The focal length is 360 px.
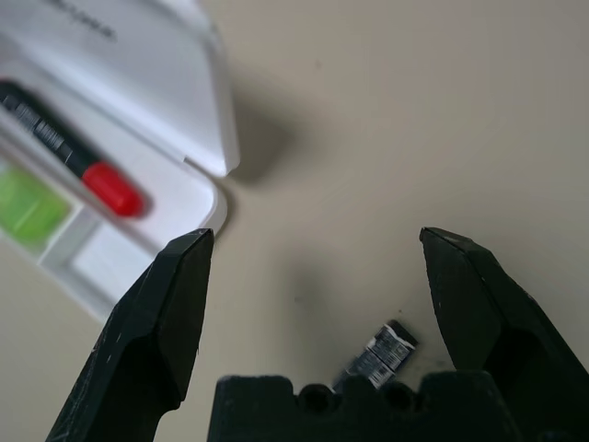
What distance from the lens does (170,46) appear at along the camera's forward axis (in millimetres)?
131

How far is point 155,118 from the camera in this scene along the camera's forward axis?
184 mm

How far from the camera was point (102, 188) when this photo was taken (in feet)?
0.631

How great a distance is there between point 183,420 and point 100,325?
0.213ft

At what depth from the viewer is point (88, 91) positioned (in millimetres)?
205

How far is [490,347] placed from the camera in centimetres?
7.9

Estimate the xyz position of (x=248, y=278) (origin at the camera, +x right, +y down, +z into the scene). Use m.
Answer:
(-0.020, 0.029, 0.183)

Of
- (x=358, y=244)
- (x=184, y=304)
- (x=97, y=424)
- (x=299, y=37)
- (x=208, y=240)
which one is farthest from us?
(x=299, y=37)

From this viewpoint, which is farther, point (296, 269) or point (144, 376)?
point (296, 269)

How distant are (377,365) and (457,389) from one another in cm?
10.3

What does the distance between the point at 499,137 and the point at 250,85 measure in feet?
0.453

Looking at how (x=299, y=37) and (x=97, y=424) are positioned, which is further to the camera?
(x=299, y=37)

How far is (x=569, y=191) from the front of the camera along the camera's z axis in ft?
0.564

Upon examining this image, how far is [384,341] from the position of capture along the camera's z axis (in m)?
0.159

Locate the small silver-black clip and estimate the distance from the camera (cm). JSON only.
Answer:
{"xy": [376, 357], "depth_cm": 15.7}

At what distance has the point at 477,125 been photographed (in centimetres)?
18.7

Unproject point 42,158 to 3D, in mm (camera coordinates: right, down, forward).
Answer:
(-146, -37, 214)

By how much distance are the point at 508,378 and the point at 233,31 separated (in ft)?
0.734
